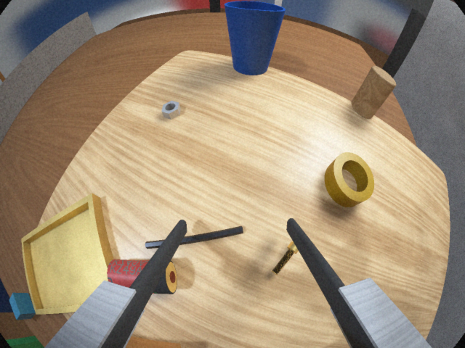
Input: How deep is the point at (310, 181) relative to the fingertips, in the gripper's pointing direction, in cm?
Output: roughly 3.5cm
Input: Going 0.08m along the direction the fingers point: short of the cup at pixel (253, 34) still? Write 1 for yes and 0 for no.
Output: 0
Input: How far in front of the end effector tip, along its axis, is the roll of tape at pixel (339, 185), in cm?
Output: roughly 1.3cm
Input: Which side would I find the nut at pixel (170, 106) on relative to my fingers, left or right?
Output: left
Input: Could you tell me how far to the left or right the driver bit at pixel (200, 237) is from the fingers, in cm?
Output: 2.7cm to the left
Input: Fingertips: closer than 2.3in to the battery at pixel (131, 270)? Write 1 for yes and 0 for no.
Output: 0
